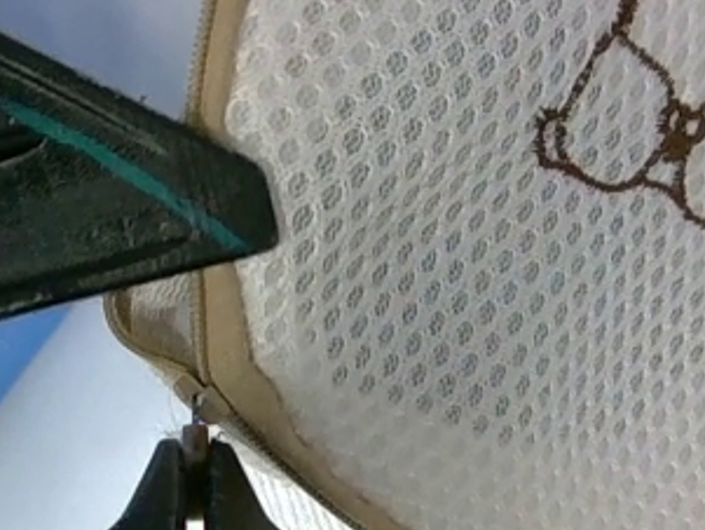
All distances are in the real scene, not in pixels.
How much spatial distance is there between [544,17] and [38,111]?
0.083 m

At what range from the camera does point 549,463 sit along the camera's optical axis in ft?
0.538

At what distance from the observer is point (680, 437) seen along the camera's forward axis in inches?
6.89

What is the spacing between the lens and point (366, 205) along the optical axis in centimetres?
14.6

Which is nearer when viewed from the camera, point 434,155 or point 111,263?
point 111,263

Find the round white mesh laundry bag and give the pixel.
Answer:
(563, 167)

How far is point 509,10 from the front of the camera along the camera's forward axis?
6.06 inches

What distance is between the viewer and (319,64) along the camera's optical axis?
0.140 meters

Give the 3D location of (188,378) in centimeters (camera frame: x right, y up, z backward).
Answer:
(-2.5, -1.7, -13.8)

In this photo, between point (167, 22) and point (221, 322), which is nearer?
point (221, 322)

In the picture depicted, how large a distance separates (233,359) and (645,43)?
8.8 centimetres

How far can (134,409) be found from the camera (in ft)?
1.036

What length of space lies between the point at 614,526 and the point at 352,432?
0.054m

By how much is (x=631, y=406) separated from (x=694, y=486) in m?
0.021

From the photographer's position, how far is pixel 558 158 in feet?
0.529

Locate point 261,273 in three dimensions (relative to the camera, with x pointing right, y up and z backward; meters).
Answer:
(-0.014, -0.001, -0.139)

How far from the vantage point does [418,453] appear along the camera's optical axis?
0.154 metres

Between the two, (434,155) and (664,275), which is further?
(664,275)
